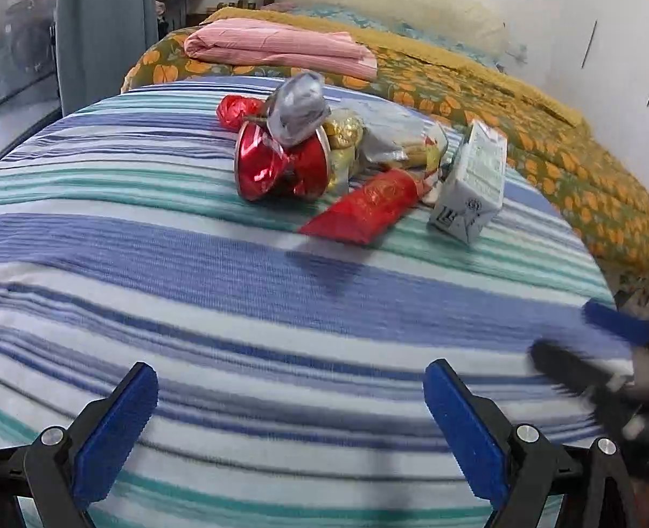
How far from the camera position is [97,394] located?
0.350ft

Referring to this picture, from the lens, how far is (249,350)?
5.61 inches

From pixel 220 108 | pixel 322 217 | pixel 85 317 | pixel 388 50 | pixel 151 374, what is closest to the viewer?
pixel 151 374

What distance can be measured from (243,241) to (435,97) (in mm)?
522

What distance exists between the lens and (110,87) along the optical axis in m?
1.29

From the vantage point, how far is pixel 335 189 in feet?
0.76

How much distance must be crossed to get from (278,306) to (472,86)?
99.7 centimetres

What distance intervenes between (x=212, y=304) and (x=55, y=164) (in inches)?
8.90

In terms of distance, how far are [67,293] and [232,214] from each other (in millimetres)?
114

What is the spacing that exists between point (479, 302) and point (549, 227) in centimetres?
20.7

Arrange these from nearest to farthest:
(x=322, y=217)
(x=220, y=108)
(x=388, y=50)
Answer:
(x=322, y=217) < (x=220, y=108) < (x=388, y=50)

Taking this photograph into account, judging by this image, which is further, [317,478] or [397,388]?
[397,388]

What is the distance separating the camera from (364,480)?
110mm

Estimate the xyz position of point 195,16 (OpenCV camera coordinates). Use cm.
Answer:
(-82.2, -171.5, 166.2)

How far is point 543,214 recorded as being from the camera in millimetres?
338

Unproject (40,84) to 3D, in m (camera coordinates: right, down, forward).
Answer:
(-1.487, -1.009, 1.073)

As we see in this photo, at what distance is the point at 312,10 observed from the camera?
61.30 inches

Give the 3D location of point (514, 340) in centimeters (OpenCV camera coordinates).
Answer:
(12.2, 4.7, 18.1)

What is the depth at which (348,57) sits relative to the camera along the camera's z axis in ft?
1.67

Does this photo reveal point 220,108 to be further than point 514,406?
Yes

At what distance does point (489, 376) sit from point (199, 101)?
1.337ft

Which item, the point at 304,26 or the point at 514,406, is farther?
the point at 304,26

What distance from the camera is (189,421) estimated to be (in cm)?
11.2
